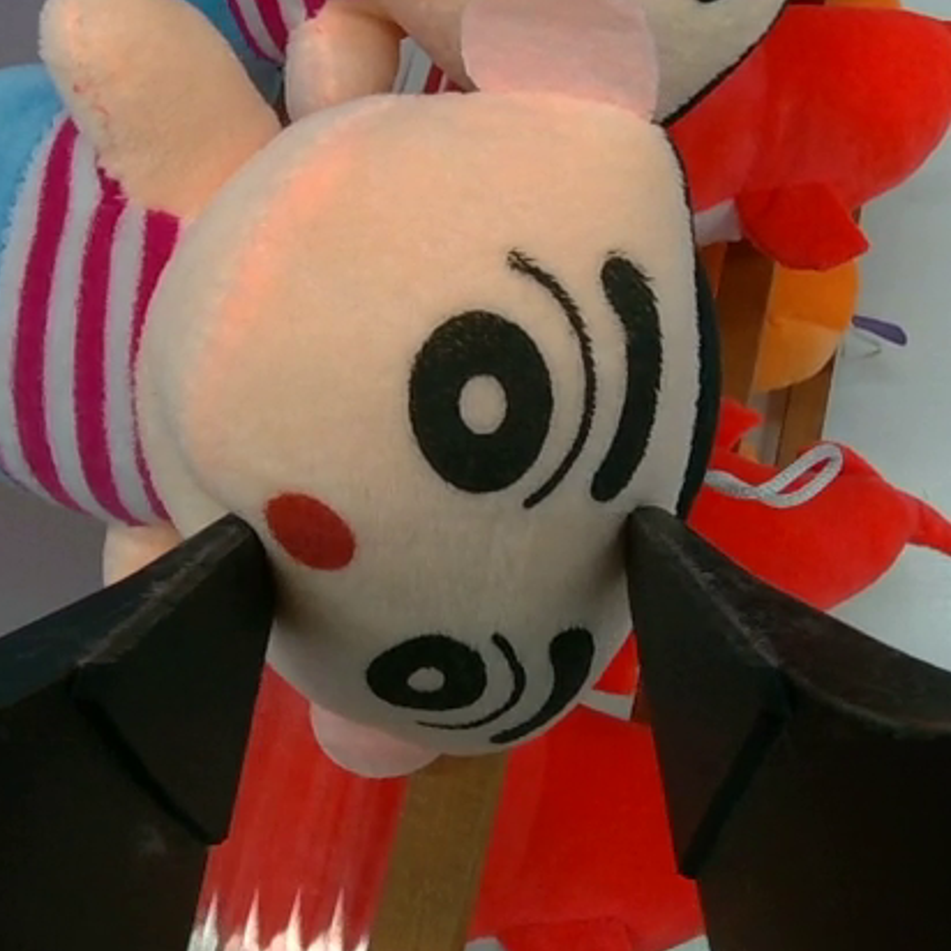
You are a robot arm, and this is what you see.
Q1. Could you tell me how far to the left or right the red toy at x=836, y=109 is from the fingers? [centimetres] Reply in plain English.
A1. The TCP must translate sideways to align with the red toy at x=836, y=109, by 12.4 centimetres right.

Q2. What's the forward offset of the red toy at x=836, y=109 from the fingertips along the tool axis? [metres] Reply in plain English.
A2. The gripper's remaining advance to be level with the red toy at x=836, y=109 is 0.188 metres.

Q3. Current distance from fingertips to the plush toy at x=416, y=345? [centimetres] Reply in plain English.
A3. The gap from the gripper tips to the plush toy at x=416, y=345 is around 3.6 centimetres.

